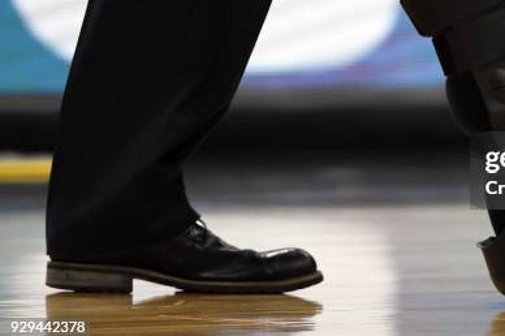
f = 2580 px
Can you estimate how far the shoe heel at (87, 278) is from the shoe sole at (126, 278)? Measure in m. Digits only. 0.04
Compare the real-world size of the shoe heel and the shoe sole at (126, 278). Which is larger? shoe sole
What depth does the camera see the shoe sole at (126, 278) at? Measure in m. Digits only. 2.93
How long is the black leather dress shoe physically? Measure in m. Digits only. 0.30
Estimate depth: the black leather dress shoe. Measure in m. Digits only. 2.92
